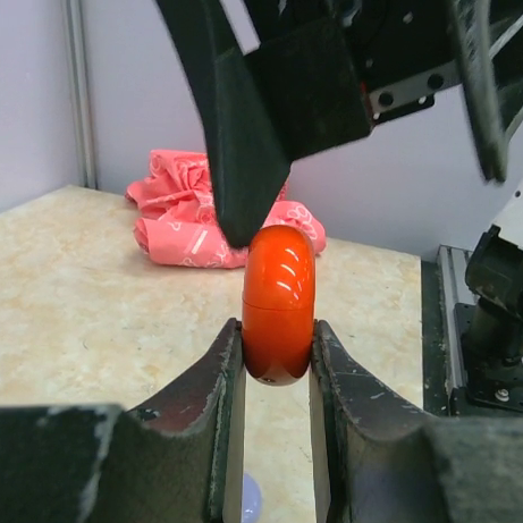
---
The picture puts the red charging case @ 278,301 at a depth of 11.5 cm.
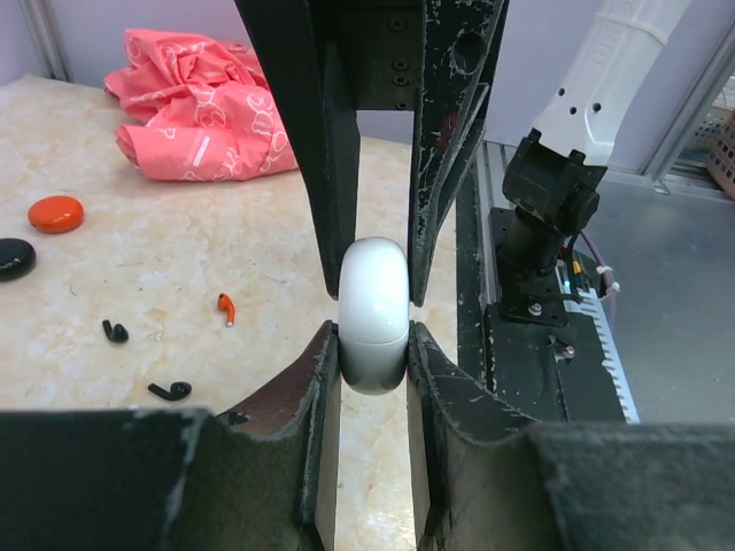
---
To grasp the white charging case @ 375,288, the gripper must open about 2.0 cm.
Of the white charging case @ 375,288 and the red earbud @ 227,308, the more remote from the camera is the red earbud.
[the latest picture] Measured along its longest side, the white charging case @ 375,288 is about 4.7 cm.
